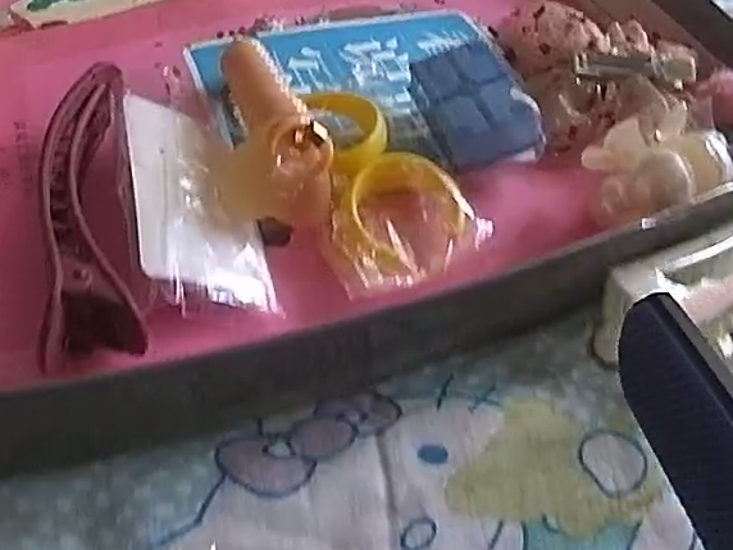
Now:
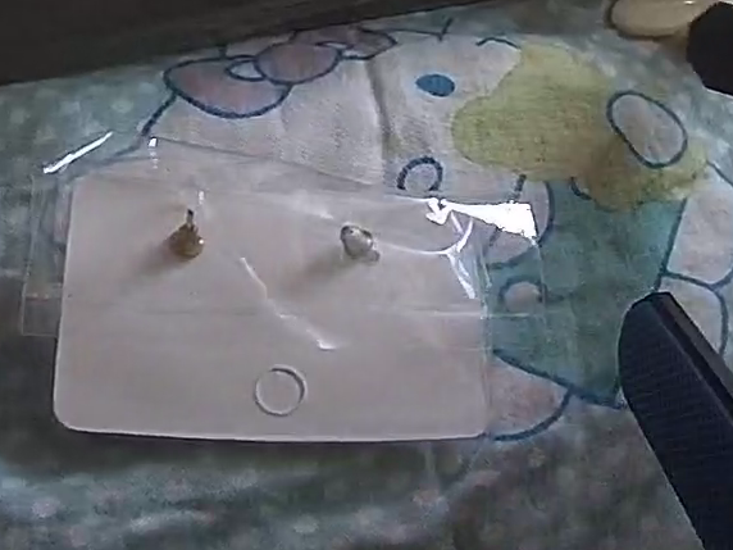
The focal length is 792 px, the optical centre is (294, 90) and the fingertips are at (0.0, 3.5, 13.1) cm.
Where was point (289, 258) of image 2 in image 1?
out of view
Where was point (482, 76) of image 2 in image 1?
[471, 442]
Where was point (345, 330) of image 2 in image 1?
out of view
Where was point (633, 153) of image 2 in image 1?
[598, 486]
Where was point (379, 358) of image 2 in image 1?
out of view
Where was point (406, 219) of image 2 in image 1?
out of view
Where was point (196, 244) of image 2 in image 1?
out of view
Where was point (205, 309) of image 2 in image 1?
out of view
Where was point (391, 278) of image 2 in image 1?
out of view
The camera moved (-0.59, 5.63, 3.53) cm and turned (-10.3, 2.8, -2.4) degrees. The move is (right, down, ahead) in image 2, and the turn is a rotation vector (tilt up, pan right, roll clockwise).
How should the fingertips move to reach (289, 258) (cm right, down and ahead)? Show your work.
In image 1: out of view, so can't triangulate
Estimated depth ≈ 11.7 cm
Right of the camera = (x - centre x) · depth / focal length = (289 - 294) · 11.7 / 792 = -0.1 cm
Down from the camera = (y - centre y) · depth / focal length = (258 - 90) · 11.7 / 792 = 2.5 cm
From the fingertips = (right, down, depth) - fingertips = (-0.1, 2.5, 11.7) - (0.0, 3.5, 13.1) = (-0.1, -1.0, -1.4) cm
Would the fingertips close on that exact spot? maybe
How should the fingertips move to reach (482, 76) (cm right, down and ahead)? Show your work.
In image 1: (471, 442)
Lens distortion: too large to triangulate
Estimated depth ≈ 15.4 cm
Right of the camera = (x - centre x) · depth / focal length = (482 - 294) · 15.4 / 792 = 3.7 cm
Down from the camera = (y - centre y) · depth / focal length = (76 - 90) · 15.4 / 792 = -0.3 cm
From the fingertips = (right, down, depth) - fingertips = (3.7, -0.3, 15.4) - (0.0, 3.5, 13.1) = (3.7, -3.8, 2.3) cm
Would the fingertips close on that exact spot? no
